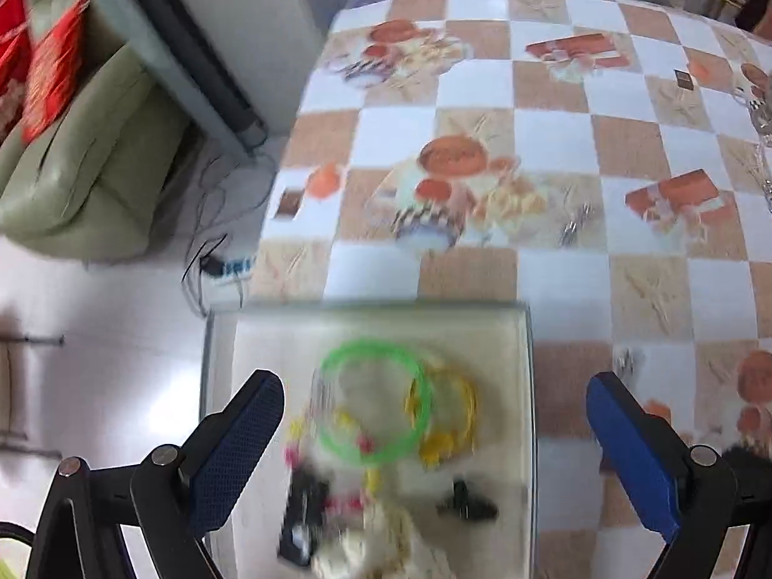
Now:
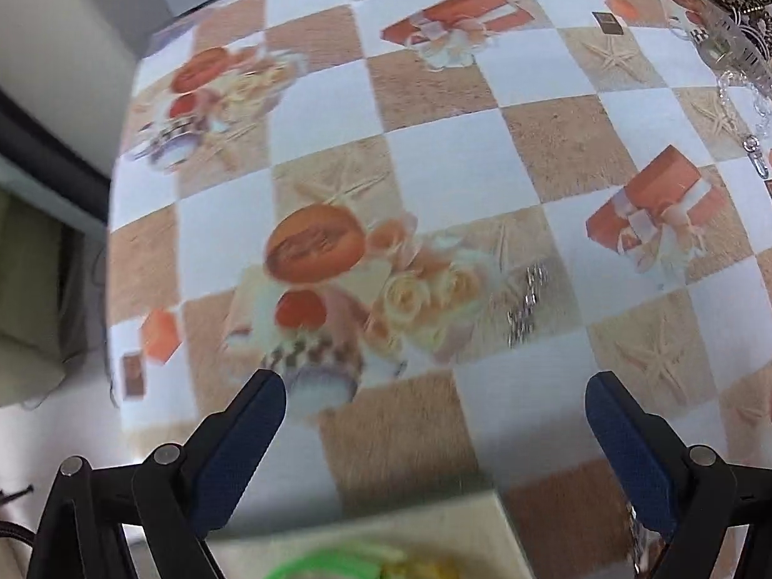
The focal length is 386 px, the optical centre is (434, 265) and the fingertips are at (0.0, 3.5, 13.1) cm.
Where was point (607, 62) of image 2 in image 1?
[674, 106]
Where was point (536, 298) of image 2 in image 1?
[581, 226]
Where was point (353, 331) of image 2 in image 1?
[464, 209]
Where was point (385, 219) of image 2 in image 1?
[502, 155]
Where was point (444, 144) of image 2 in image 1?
[549, 124]
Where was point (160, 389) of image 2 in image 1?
[309, 216]
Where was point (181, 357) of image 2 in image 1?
[336, 198]
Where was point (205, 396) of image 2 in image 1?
[345, 226]
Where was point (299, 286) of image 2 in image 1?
[437, 177]
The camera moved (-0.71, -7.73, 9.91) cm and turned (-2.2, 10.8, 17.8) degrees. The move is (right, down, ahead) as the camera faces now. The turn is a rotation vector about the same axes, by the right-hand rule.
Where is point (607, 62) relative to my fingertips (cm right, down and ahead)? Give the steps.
Match in image 1: (674, 106)
Lens distortion: too large to triangulate
Estimated depth ≈ 21.7 cm
Right of the camera ≈ 11.8 cm
Down from the camera ≈ -13.8 cm
From the fingertips = (right, down, depth) - fingertips = (11.8, -13.8, 21.7) - (0.0, 3.5, 13.1) = (11.8, -17.3, 8.6) cm
Between the fingers? no
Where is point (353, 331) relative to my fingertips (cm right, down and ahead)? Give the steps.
Match in image 1: (464, 209)
Lens distortion: small
Without the rotation = (464, 209) rotated by (2.2, -10.8, -17.8) degrees = (371, 198)
Parallax in y = 198 - 331 = -133 px
Pixels from centre = 198 - 265 = -67 px
Depth = (focal length · move down - pixels from centre · move ahead) / parallax = (386 · (-7.73) - (-67) · 9.91) / (-133) = (-2983.78 - (-663.97)) / (-133) = -2319.81 / (-133) = 17.4 cm
Right of the camera ≈ -3.8 cm
Down from the camera ≈ 3.0 cm
From the fingertips = (right, down, depth) - fingertips = (-3.8, 3.0, 17.4) - (0.0, 3.5, 13.1) = (-3.8, -0.5, 4.3) cm
Between the fingers? no
